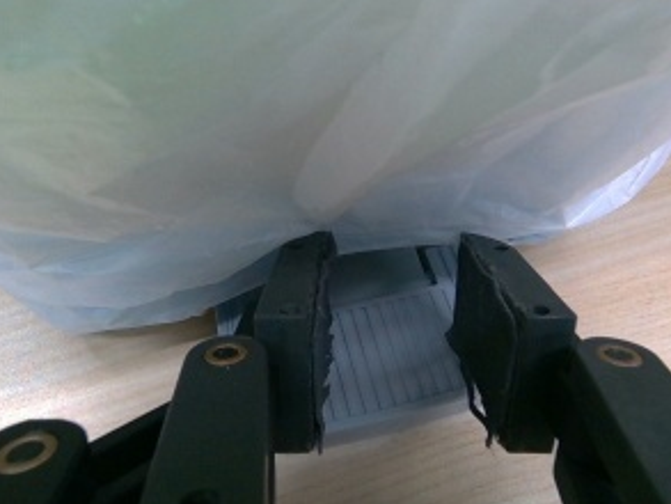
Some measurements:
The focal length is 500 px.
Is the spot at x=468, y=383 farther from the camera than the spot at x=559, y=216, or is it the other way around?
Answer:
spot at x=559, y=216
Let me know the depth of the spot at x=92, y=457. (in m) Just the number.
Answer:
0.063
What's the depth of the spot at x=182, y=246 in this frame? (in m) Just the number.
Answer:
0.093
Tell me whether the spot at x=12, y=308 is closer to the camera than the spot at x=543, y=479. (Y/N)
Answer:
N.
Tell me the distance from the viewpoint to the spot at x=511, y=347. (in m) Just the number.
Answer:
0.077
Please give distance of the spot at x=559, y=216 from the spot at x=511, y=347. (in m) Just the number.
Answer:
0.068
